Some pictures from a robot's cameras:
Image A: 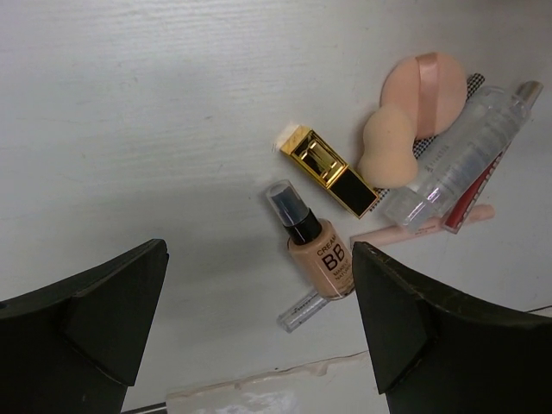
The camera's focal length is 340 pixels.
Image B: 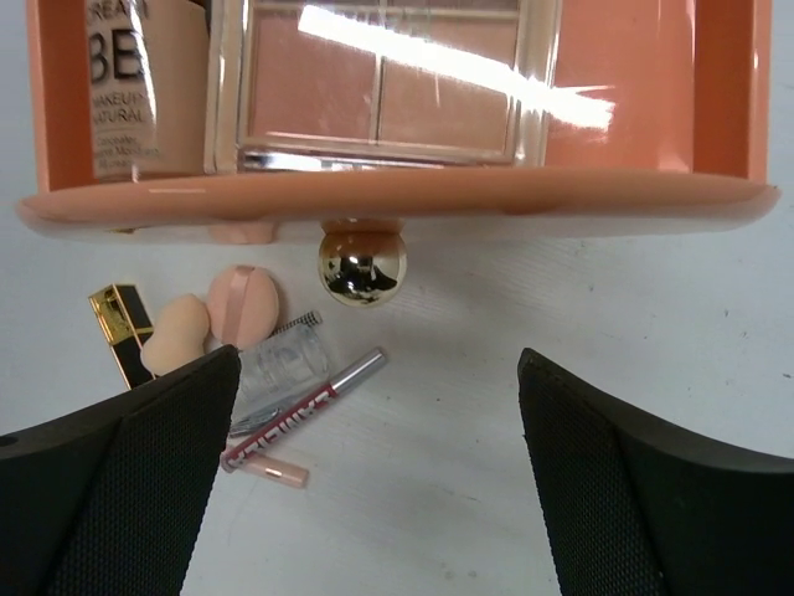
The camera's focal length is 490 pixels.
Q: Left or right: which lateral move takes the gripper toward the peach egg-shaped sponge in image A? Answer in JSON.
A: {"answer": "right"}
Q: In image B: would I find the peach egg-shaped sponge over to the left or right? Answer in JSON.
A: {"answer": "left"}
